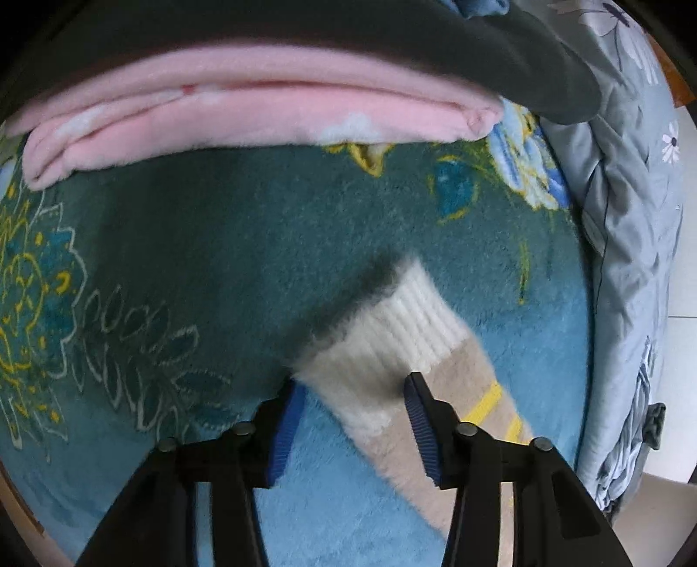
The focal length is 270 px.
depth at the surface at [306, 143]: 11.1 cm.
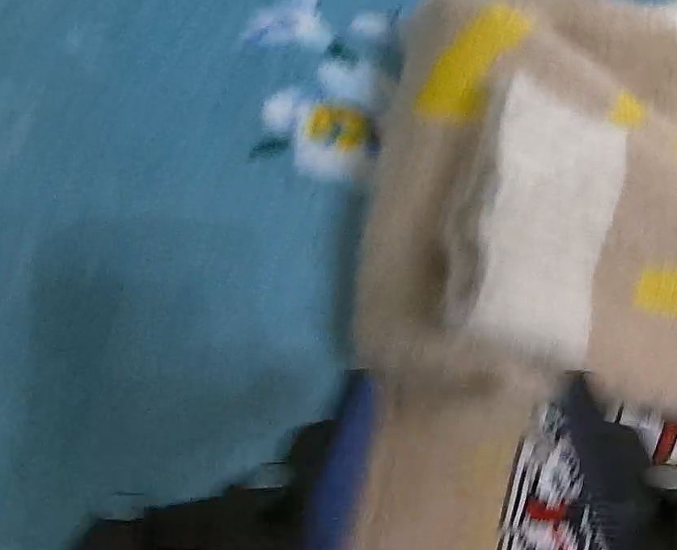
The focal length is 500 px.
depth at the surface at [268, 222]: 16.5 cm.
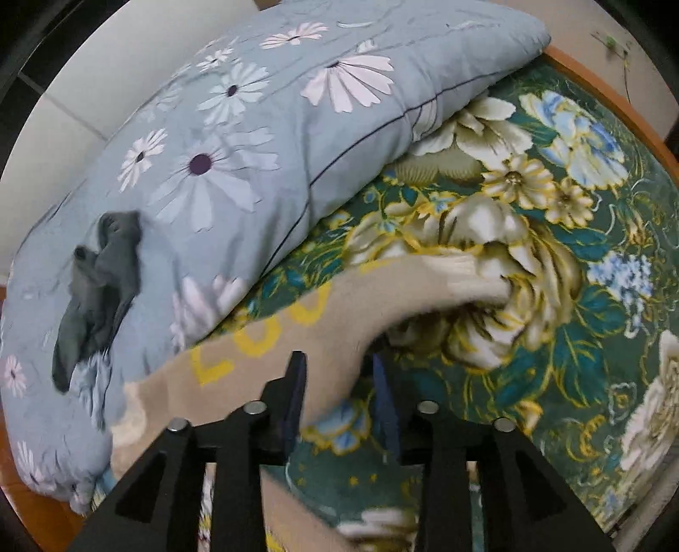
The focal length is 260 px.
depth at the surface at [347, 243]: 24.9 cm.
